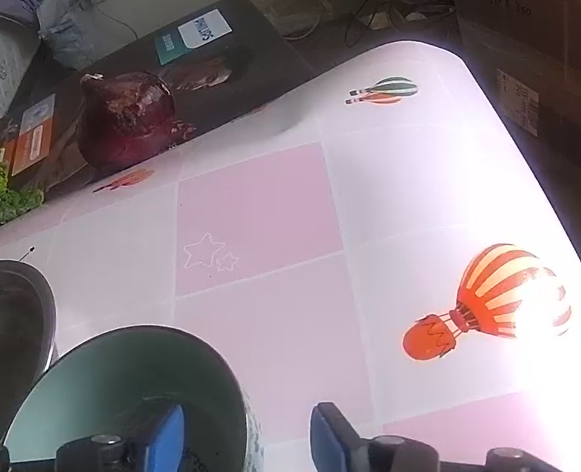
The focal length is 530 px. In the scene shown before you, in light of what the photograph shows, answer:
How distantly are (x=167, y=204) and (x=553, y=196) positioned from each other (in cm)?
75.1

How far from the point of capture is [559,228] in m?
0.301

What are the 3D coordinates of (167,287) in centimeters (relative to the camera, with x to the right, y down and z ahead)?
(-7.1, 3.0, 31.1)

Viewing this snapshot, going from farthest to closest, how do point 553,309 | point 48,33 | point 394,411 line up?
point 48,33 > point 553,309 > point 394,411

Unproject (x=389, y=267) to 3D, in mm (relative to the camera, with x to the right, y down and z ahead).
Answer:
(50, 15, 272)

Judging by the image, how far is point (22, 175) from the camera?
1.958 feet

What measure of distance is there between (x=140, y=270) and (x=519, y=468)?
28.1 centimetres

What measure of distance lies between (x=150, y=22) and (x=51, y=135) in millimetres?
1167

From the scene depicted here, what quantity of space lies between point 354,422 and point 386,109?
8.94 inches

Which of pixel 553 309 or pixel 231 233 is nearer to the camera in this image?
pixel 553 309

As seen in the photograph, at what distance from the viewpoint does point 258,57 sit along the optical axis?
0.581 meters

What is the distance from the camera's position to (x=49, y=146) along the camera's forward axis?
621 millimetres

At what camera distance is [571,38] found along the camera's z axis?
0.678m

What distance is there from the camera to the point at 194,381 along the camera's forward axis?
0.193 meters

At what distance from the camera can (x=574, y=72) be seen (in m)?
0.716

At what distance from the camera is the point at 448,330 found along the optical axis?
23.6 cm

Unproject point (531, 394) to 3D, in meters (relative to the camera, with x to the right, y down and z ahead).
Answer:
(0.103, 0.064, 0.207)

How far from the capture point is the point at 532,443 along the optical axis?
19.2 centimetres

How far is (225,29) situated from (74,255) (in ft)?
1.385

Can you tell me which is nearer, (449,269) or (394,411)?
(394,411)

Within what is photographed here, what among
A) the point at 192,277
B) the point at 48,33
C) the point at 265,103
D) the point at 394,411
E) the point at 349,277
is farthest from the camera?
the point at 48,33

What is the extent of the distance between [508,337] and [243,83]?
40.8cm

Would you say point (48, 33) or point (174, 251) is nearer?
point (174, 251)
